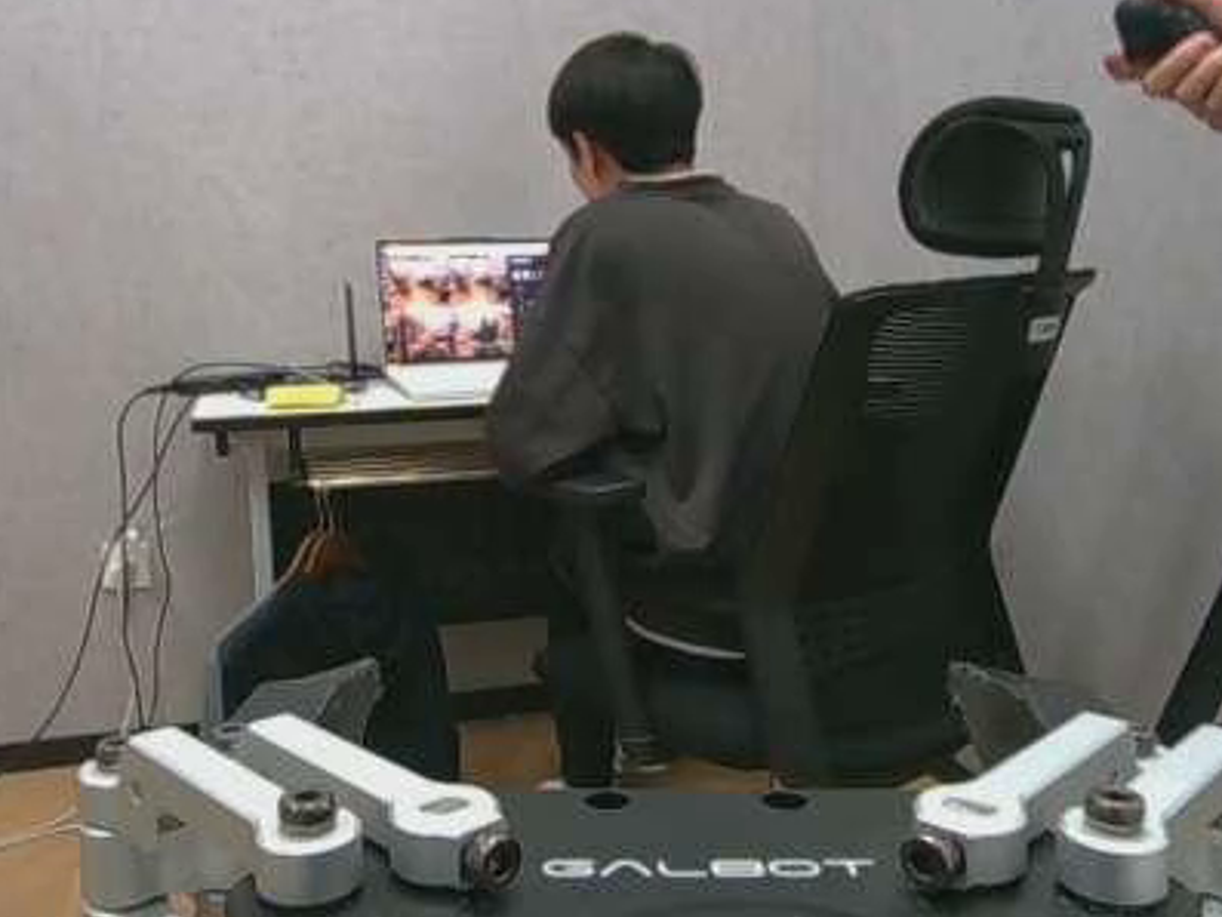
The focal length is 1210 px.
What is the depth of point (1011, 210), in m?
1.152
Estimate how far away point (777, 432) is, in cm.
142.6
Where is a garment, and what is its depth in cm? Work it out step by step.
Position in the image: (660, 367)
Edges: (621, 471), (729, 186)
Size in the image = √((729 − 621)² + (471 − 186)²) = 305 px
Real size ≈ 39.0 cm
Depth = focal length × real size / size in the image = 1210 × 39.0 / 305 = 154.7 cm
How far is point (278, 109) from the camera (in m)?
2.263
